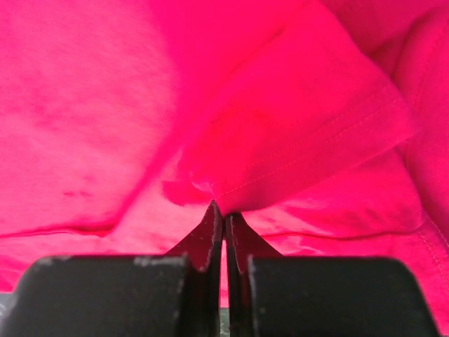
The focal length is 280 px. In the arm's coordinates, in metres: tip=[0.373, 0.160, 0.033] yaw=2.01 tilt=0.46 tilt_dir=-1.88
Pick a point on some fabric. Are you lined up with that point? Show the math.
Fabric: at (295, 112)
Where the gripper would land: (233, 190)
Gap right in the image ≈ 0.030 m
Gap up in the image ≈ 0.052 m
Image right, in the arm's axes = (cos(yaw), sin(yaw)) = (cos(2.01), sin(2.01)) = (-0.425, 0.905)
Image up, in the arm's axes = (-sin(yaw), cos(yaw)) = (-0.905, -0.425)
Move = gap right × image right + gap up × image up = 0.030 × (-0.425, 0.905) + 0.052 × (-0.905, -0.425) = (-0.060, 0.005) m
Goal = tip + move = (0.373, 0.160) + (-0.060, 0.005) = (0.313, 0.165) m
Distance to move = √((-0.060)² + 0.005²) = 0.060 m
Lined up (within 0.02 m)? 0.060 ≥ 0.02, so no
